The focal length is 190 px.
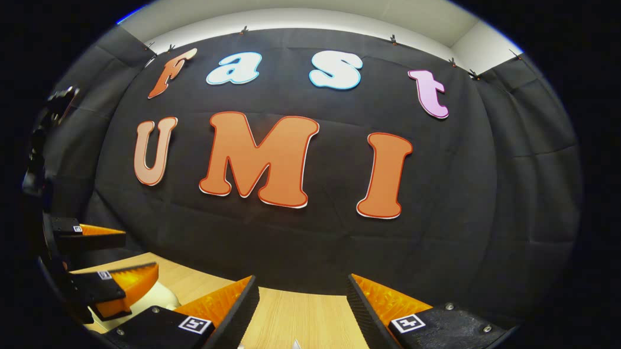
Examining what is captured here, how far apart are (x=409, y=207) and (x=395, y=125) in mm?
319

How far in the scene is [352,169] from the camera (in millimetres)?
571

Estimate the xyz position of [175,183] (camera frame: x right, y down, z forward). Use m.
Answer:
(-0.478, 0.021, 0.552)

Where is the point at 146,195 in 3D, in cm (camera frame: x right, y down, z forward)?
(-65.1, 7.2, 54.3)

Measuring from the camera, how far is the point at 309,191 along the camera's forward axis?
55.9 centimetres

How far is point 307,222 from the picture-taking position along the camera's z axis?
1.833 feet

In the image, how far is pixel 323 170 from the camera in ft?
1.856

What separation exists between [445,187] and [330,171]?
0.448 meters

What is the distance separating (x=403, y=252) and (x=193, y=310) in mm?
679

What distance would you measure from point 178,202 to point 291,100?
56.2 cm

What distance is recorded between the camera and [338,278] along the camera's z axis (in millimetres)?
573

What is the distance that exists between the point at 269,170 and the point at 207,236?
1.136 ft

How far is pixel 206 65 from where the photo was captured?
62.6cm

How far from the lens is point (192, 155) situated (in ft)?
1.838

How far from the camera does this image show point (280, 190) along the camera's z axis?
554 mm

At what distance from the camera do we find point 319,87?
1.971ft

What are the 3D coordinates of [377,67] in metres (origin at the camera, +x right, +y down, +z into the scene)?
(0.269, -0.489, 0.611)

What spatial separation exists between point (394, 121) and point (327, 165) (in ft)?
0.998
